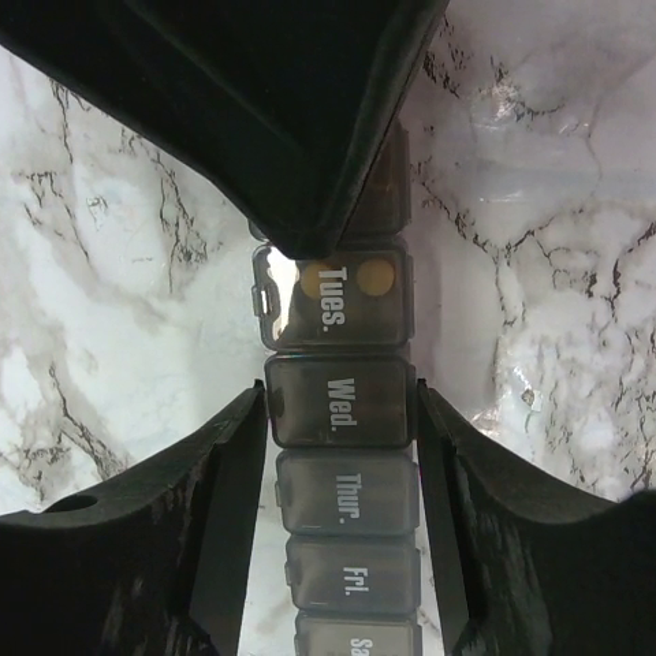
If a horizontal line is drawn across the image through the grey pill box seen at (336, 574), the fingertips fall above it.
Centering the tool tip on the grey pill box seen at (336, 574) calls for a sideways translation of 0.2 cm to the left.
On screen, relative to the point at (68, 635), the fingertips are higher.
